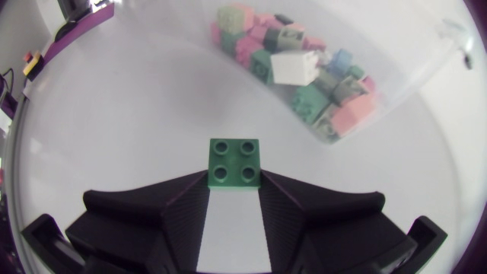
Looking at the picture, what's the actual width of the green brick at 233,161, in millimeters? approximately 30 millimeters
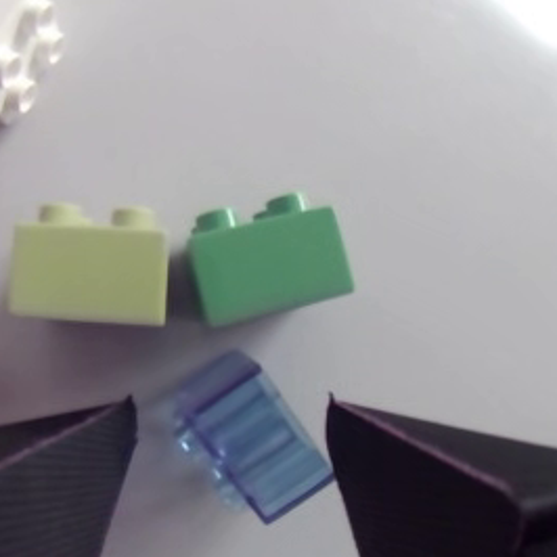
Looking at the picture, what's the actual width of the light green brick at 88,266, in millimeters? approximately 20 millimeters
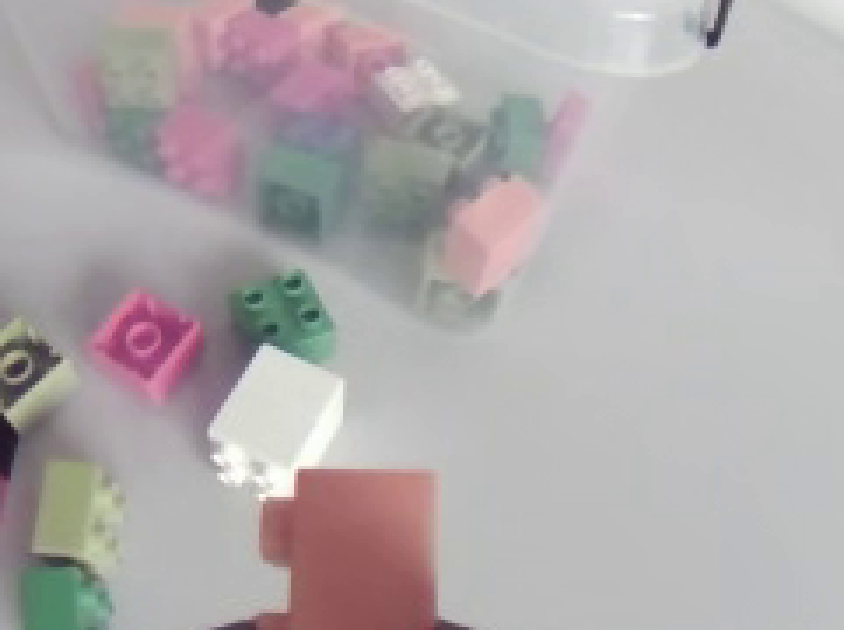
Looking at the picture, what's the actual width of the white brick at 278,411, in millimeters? approximately 37 millimeters
